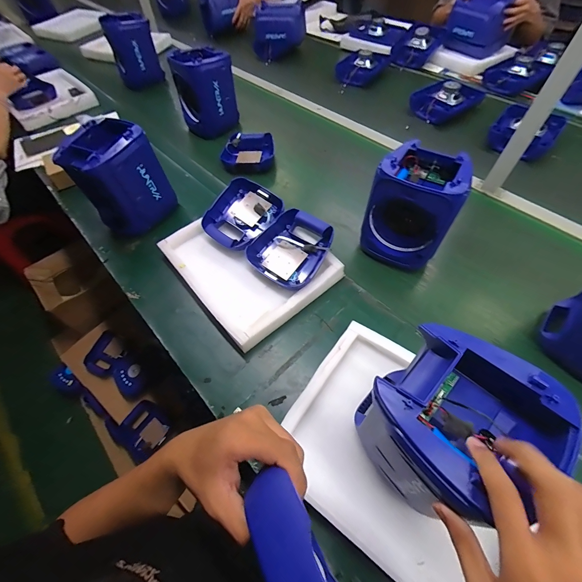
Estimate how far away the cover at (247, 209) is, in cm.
72.3
